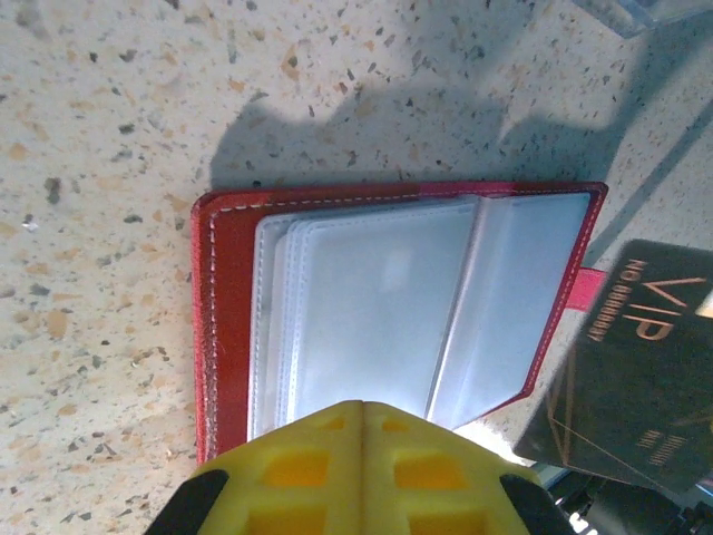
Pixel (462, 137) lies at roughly 12.1 centimeters from the camera.
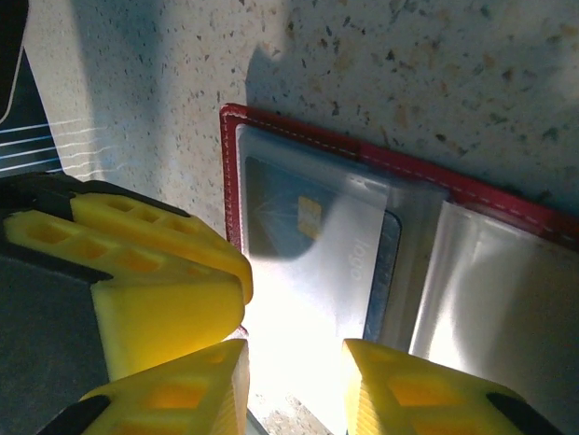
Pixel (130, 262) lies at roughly 9.6 centimeters from the camera.
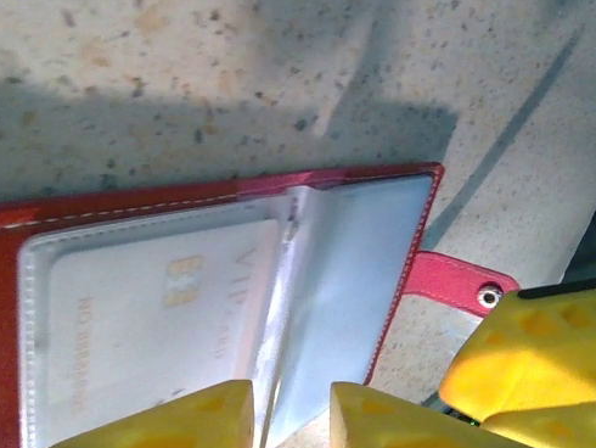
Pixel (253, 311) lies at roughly 12.3 centimeters from the camera.
